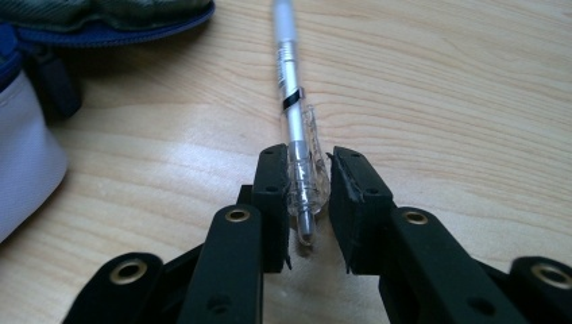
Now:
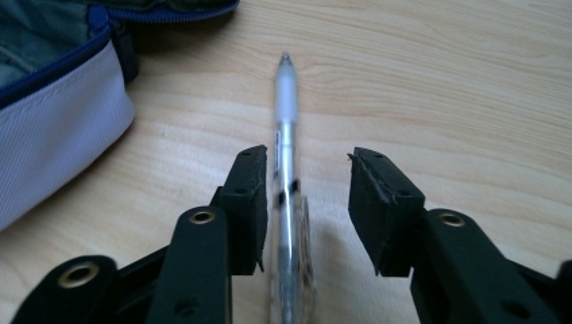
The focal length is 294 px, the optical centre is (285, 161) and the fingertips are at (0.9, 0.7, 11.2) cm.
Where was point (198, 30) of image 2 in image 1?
[162, 46]
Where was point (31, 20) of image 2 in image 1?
out of view
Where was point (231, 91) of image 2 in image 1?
[201, 130]
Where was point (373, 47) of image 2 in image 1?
[380, 69]
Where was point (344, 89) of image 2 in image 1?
[345, 128]
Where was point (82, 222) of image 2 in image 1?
out of view
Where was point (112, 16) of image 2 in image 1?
[24, 40]
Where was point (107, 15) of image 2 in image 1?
[15, 38]
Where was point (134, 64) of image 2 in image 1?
[74, 94]
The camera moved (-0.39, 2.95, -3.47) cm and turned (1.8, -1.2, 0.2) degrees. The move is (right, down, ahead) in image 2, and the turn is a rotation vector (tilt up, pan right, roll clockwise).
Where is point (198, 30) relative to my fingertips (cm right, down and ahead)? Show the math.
Match in image 1: (162, 46)
Lens distortion: small
With the camera's turn undone = (162, 46) rotated by (-1.8, 1.2, -0.2) degrees = (170, 58)
Shift in x = 170 - 198 = -28 px
Pixels from centre = 170 - 285 = -115 px
Depth = (focal length * move right - pixels from centre * move ahead) / shift = (294 * (-0.39) - (-115) * (-3.47)) / (-28) = (-114.66 - 399.05) / (-28) = -513.71 / (-28) = 18.3 cm
Right of the camera = (x - centre x) * depth / focal length = (198 - 285) * 18.3 / 294 = -5.4 cm
Down from the camera = (y - centre y) * depth / focal length = (30 - 161) * 18.3 / 294 = -8.2 cm
From the fingertips = (right, down, depth) - fingertips = (-5.4, -8.2, 18.3) - (0.9, 0.7, 11.2) = (-6.3, -8.9, 7.1) cm
Between the fingers? no
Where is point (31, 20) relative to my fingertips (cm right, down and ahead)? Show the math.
Match in image 1: out of view, so can't triangulate
Depth by eye: about 14.9 cm
Right of the camera = (x - centre x) * depth / focal length = (31 - 285) * 14.9 / 294 = -12.9 cm
Down from the camera = (y - centre y) * depth / focal length = (20 - 161) * 14.9 / 294 = -7.1 cm
From the fingertips = (right, down, depth) - fingertips = (-12.9, -7.1, 14.9) - (0.9, 0.7, 11.2) = (-13.8, -7.8, 3.7) cm
Between the fingers? no
